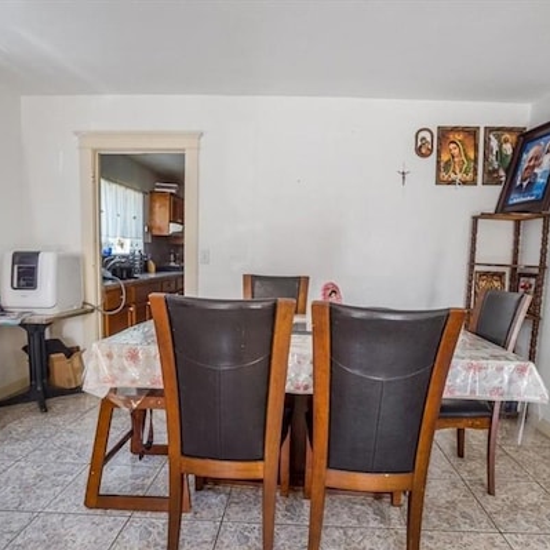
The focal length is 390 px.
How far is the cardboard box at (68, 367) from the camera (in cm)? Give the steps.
Edge pixels: (73, 349), (73, 388)
Actual size ≈ 29.8 cm
Apparent size = 388 − 349 = 39 px
Distance from the camera = focal length × actual size / apparent size = 390 × 29.8 / 39 = 298.0 cm
